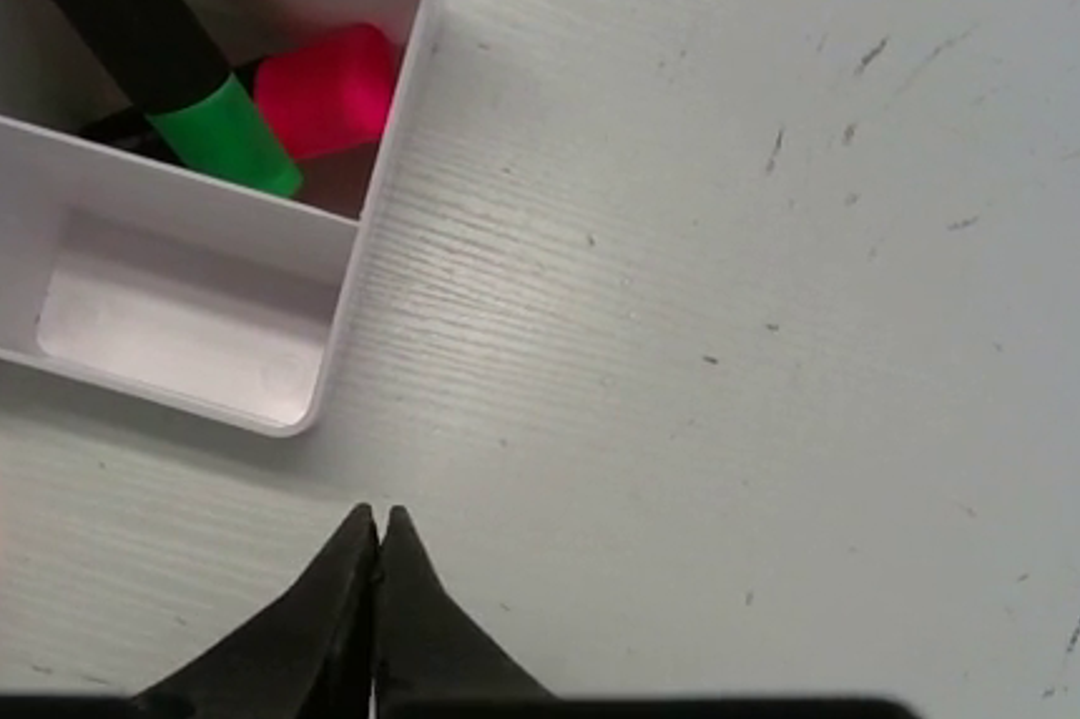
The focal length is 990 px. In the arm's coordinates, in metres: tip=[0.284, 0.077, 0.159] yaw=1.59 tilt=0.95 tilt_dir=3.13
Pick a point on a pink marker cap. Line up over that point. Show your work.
Pink marker cap: at (322, 91)
Spot straight below the gripper: (381, 504)
Gap right in the picture ~ -0.014 m
Gap up in the picture ~ 0.097 m
Picture right, in the arm's axes = (cos(yaw), sin(yaw)) = (cos(1.59), sin(1.59)) = (-0.019, 1.000)
Picture up, in the arm's axes = (-sin(yaw), cos(yaw)) = (-1.000, -0.019)
Move = gap right * picture right + gap up * picture up = -0.014 * (-0.019, 1.000) + 0.097 * (-1.000, -0.019) = (-0.097, -0.016) m
New position = tip + move = (0.284, 0.077) + (-0.097, -0.016) = (0.187, 0.061) m
Distance to move = sqrt((-0.097)**2 + (-0.016)**2) = 0.098 m
Lined up already (within 0.02 m)? 0.098 >= 0.02, so no
